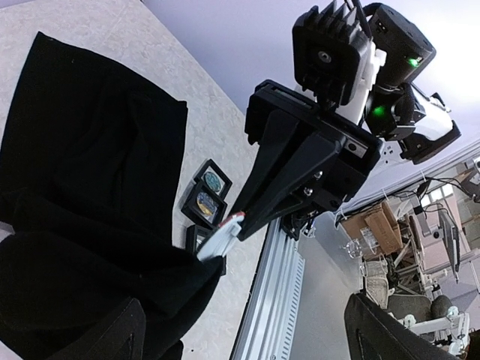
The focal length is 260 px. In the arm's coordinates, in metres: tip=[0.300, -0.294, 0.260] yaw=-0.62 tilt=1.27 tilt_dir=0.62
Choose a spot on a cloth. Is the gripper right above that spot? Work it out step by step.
Cloth: at (92, 151)
Where the gripper would land: (81, 323)
Offset right in the image ≈ -0.057 m (measured in the arm's xy plane; from this camera angle, the point appears right of the landing spot)
Offset up in the image ≈ 0.216 m
Image right, in the arm's axes = (cos(yaw), sin(yaw)) = (cos(-0.62), sin(-0.62)) = (0.814, -0.581)
Image up, in the arm's axes = (-sin(yaw), cos(yaw)) = (0.581, 0.814)
Move = offset right * image right + offset up * image up = -0.057 * (0.814, -0.581) + 0.216 * (0.581, 0.814) = (0.079, 0.209) m
Target = tip + move = (0.300, -0.294) + (0.079, 0.209) = (0.379, -0.085) m
Distance to move = sqrt(0.079^2 + 0.209^2) = 0.223 m
Lined up (within 0.02 m)? 0.223 >= 0.02, so no
